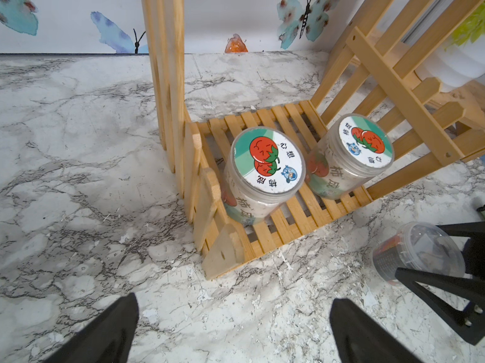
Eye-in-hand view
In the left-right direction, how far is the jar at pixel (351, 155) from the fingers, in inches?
Looks like 5.5 in to the right.

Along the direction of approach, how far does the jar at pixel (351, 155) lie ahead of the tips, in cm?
Estimated 17.3 cm.

